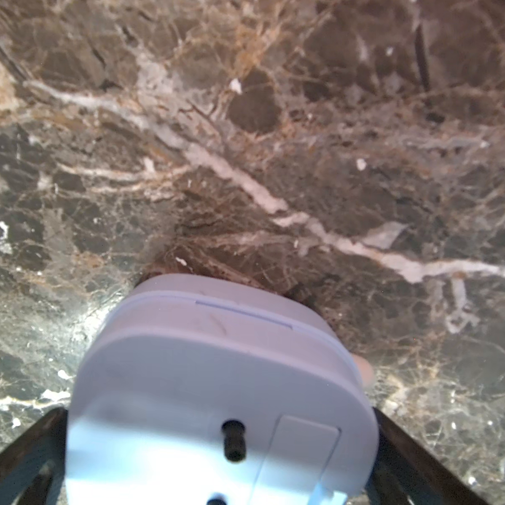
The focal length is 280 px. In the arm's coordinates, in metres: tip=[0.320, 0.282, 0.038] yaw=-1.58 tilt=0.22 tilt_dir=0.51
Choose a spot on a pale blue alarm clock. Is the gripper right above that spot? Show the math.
Pale blue alarm clock: pixel (216, 384)
Where the gripper would land: (212, 421)
Offset right in the image: about 0.003 m
Offset up in the image: about 0.025 m
Image right, in the arm's axes = (cos(yaw), sin(yaw)) = (cos(-1.58), sin(-1.58)) = (-0.009, -1.000)
Image up, in the arm's axes = (-sin(yaw), cos(yaw)) = (1.000, -0.009)
Move = offset right * image right + offset up * image up = 0.003 * (-0.009, -1.000) + 0.025 * (1.000, -0.009) = (0.025, -0.003) m
New position = tip + move = (0.320, 0.282) + (0.025, -0.003) = (0.345, 0.279) m
Distance to move = sqrt(0.025^2 + (-0.003)^2) = 0.025 m
Lined up (within 0.02 m)? 0.025 >= 0.02, so no
